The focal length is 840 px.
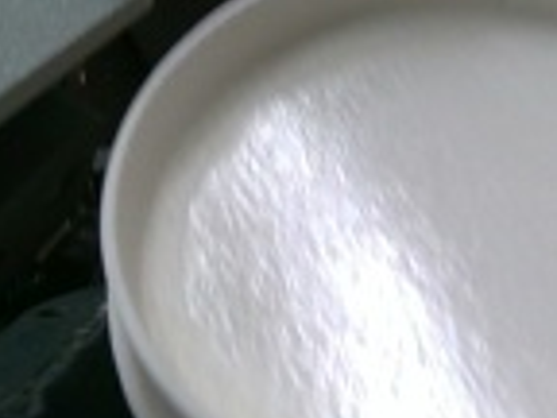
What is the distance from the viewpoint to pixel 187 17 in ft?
3.96

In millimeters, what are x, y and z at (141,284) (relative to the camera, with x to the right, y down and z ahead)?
(-10, 6, 68)

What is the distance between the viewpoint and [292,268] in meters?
0.07

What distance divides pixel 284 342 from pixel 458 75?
3.0 cm

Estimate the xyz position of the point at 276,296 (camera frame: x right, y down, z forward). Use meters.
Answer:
(0.000, 0.007, 0.066)

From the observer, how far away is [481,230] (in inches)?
2.61

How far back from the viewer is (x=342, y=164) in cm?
7.2

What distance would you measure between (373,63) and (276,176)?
15 millimetres

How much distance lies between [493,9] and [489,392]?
0.130 ft

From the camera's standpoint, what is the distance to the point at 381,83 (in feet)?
0.25

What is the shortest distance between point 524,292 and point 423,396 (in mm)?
12

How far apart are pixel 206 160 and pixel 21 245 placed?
64 mm

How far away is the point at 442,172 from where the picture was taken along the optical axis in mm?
70

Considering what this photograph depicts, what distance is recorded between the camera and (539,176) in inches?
2.71

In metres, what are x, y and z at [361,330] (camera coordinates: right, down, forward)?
(0.006, 0.009, 0.063)

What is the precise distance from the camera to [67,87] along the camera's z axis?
0.13 metres

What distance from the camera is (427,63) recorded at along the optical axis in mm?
78

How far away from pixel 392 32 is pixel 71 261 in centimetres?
8.1
